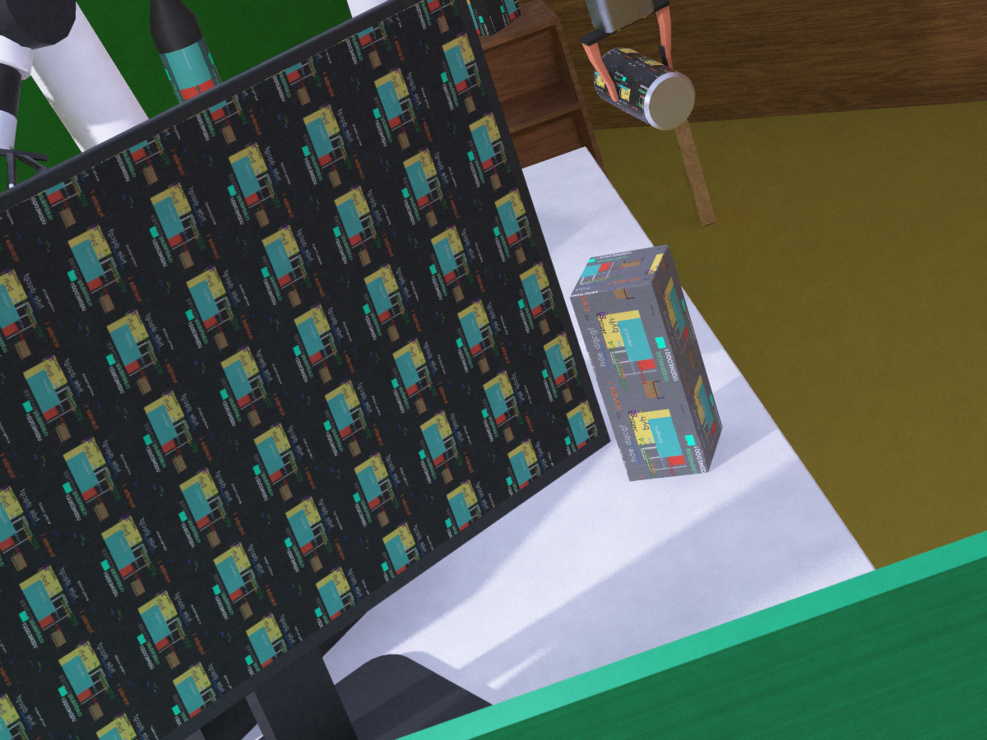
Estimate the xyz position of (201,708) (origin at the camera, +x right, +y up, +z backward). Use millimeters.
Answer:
(-196, -226, -1153)

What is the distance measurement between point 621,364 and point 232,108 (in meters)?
0.454

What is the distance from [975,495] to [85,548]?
1745 millimetres

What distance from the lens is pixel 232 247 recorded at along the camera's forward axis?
1.107 meters

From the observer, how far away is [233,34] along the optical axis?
4480mm

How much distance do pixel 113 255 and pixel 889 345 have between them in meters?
2.165

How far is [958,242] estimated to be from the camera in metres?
3.287

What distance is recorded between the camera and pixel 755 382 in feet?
10.004

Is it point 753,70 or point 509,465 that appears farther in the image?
point 753,70

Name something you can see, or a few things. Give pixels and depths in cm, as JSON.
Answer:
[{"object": "can", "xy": [647, 89], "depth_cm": 188.9}]

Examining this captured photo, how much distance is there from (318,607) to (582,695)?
400mm

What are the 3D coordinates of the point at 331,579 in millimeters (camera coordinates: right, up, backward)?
(-112, -145, -1197)

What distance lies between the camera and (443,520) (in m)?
1.246

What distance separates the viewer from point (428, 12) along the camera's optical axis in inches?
45.79

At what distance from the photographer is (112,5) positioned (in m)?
4.172

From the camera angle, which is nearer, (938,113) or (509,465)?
(509,465)

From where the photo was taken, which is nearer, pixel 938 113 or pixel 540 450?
pixel 540 450

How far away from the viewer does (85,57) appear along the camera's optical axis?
182.9 centimetres
